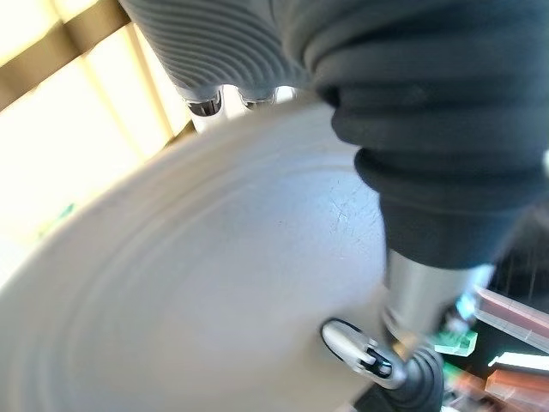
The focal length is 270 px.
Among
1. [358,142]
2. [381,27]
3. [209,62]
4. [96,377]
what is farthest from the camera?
[96,377]

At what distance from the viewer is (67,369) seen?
0.143 meters

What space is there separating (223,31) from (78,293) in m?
0.134

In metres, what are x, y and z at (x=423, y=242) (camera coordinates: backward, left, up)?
(-0.093, -0.049, -0.007)

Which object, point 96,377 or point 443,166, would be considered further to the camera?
point 96,377

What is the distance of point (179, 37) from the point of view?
0.096m

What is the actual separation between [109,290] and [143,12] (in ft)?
0.415

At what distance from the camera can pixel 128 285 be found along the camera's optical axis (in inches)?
5.80

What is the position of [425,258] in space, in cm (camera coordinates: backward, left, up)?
(-10.7, -5.8, -1.5)

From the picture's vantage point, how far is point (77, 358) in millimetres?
145

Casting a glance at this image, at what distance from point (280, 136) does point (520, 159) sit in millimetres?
88

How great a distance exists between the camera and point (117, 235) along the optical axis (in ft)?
0.417

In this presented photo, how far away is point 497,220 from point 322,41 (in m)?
0.065

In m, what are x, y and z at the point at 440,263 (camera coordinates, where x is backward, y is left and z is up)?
(-0.107, -0.063, -0.017)

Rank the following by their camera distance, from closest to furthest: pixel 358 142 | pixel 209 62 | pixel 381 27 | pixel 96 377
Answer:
pixel 381 27 → pixel 358 142 → pixel 209 62 → pixel 96 377

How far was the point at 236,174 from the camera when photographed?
5.22 inches

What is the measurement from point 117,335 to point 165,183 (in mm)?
100

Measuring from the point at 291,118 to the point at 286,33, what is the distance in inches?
2.16

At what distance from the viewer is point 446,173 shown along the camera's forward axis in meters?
0.069

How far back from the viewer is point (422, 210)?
0.257 feet

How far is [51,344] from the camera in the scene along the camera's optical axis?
0.133 meters

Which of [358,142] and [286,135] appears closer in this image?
[358,142]
